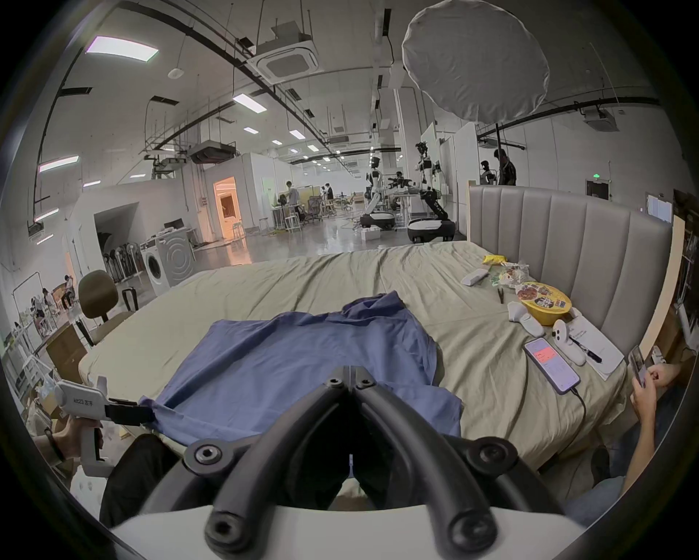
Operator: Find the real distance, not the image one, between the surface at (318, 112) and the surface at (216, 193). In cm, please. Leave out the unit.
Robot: 509.3
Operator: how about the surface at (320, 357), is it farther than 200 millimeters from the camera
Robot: yes
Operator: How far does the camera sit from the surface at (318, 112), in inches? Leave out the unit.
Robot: 251.8
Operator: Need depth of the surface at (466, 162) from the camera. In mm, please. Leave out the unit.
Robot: 2412
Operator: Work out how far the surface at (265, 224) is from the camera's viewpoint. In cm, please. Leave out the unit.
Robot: 681.7
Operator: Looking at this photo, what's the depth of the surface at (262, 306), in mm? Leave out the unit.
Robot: 694
